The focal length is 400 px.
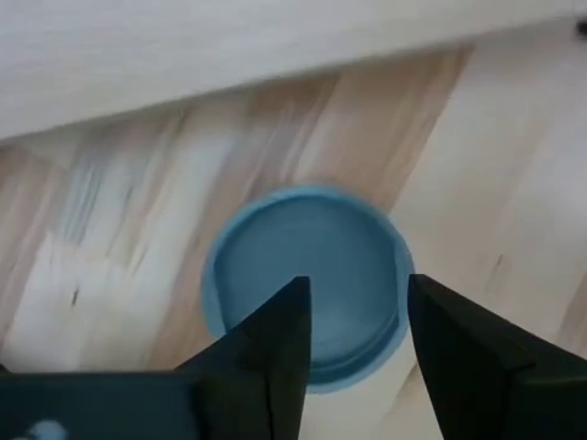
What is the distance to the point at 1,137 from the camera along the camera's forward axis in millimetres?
125

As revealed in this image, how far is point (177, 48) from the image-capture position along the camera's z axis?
0.387ft

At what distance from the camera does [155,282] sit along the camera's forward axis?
0.178m

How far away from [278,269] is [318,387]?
5.1 cm

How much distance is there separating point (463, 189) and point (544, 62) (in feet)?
0.196

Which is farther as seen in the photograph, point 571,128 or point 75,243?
point 75,243

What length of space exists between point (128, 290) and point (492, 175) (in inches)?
6.47

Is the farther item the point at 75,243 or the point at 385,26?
the point at 75,243

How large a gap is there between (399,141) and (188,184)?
0.089 meters

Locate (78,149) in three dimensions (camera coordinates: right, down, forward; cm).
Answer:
(-8.9, -2.9, 17.2)

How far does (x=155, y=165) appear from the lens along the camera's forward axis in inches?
6.72

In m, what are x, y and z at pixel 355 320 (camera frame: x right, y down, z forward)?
(0.026, 0.041, 0.163)

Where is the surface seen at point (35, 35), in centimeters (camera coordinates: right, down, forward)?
(-7.4, -5.3, 12.0)

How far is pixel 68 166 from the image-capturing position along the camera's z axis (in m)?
0.174

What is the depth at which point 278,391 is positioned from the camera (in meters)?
0.065

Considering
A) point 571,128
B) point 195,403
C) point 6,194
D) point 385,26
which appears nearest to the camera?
point 195,403

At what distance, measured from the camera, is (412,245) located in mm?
168

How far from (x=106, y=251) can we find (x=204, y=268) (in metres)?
0.043

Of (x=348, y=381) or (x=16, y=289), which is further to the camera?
(x=16, y=289)

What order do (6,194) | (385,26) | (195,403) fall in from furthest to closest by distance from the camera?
(6,194) → (385,26) → (195,403)

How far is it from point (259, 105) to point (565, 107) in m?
0.125

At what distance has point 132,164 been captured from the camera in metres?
0.171

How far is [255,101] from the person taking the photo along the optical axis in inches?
6.45
